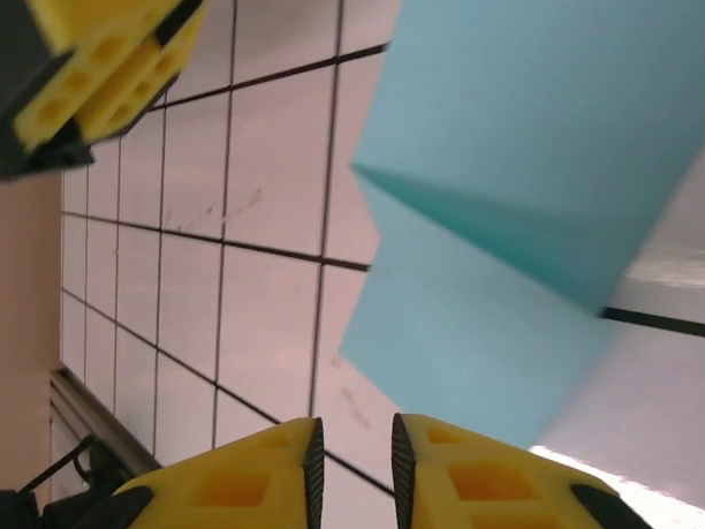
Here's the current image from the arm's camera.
Would you say the paper at 533,186 sits under 300 mm away from the camera? (yes/no)
Yes.
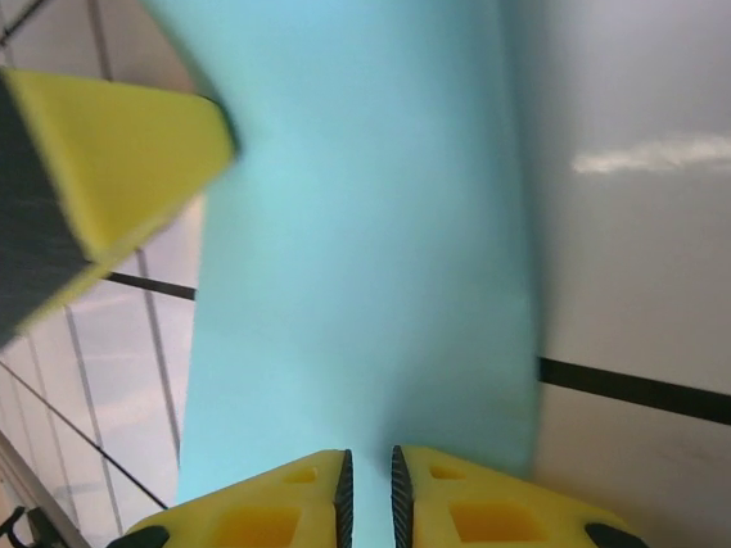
Would you say the paper at 364,256 sits under 200 mm away from the camera? (yes/no)
Yes.
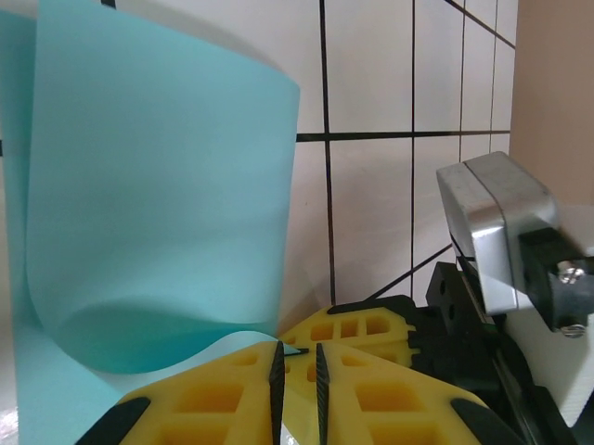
Would you say the paper at 158,204 sits under 63 mm away from the camera? (yes/no)
No.
